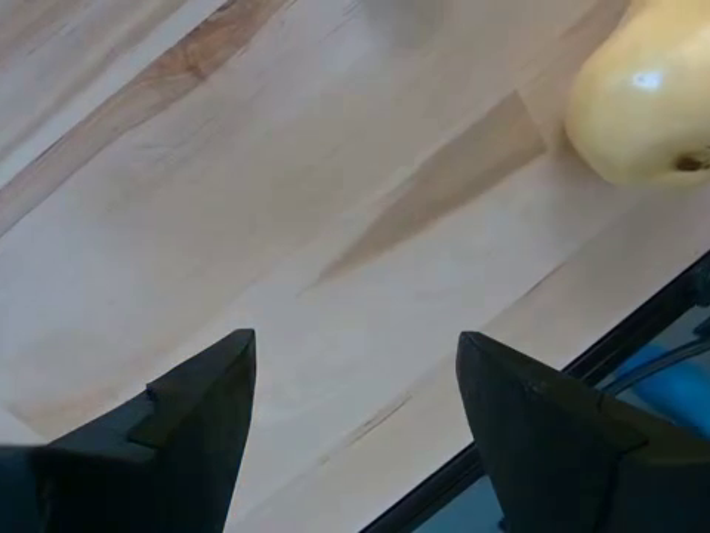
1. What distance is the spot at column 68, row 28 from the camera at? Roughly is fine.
Around 6 inches.
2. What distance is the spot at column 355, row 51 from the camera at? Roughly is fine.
Around 7 inches.
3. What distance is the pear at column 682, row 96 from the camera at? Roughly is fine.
Around 6 inches.
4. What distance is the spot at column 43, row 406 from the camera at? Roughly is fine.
Around 7 inches.
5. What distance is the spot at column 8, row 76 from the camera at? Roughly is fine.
Around 6 inches.
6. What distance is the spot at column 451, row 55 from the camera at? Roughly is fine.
Around 8 inches.
